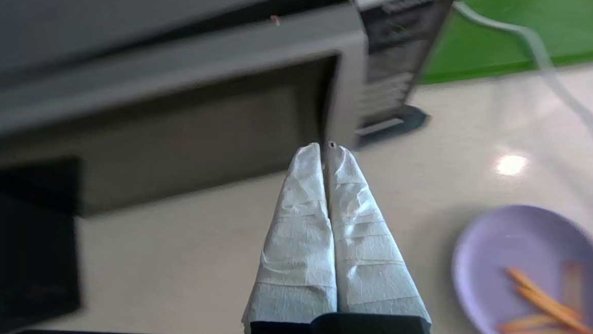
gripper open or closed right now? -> It's closed, the fingertips are together.
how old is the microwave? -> Can't tell its age from the photo.
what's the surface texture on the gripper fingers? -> wrinkled, pale tape-like wrapping
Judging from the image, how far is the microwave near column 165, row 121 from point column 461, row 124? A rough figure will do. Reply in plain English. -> The direct distance between the microwave near column 165, row 121 and point column 461, row 124 works out to 438 millimeters.
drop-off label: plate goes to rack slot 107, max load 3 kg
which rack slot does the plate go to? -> slot 107
